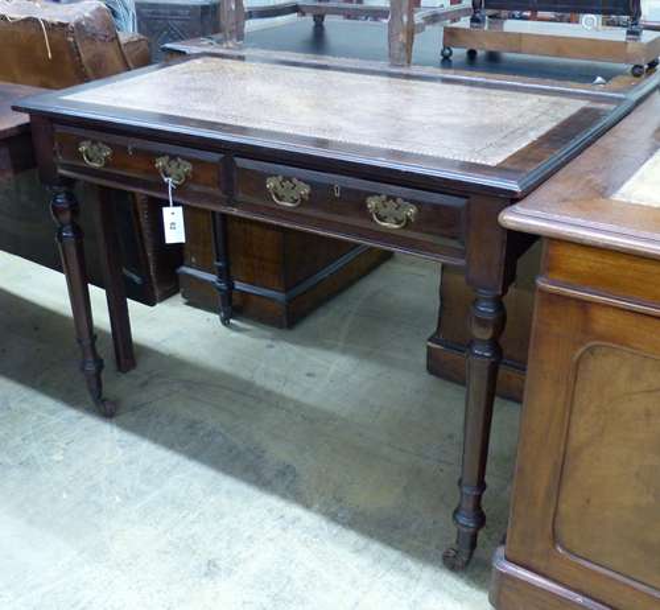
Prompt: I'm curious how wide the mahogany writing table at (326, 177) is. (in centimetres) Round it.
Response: 101 centimetres

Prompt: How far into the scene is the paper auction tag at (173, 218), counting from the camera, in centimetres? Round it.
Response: 253 centimetres

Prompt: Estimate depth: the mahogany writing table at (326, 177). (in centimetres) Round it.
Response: 223 centimetres

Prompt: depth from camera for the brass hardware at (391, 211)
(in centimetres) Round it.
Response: 218 centimetres

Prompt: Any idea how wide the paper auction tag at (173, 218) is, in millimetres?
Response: 42 millimetres

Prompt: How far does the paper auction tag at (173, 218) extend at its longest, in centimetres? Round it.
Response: 14 centimetres

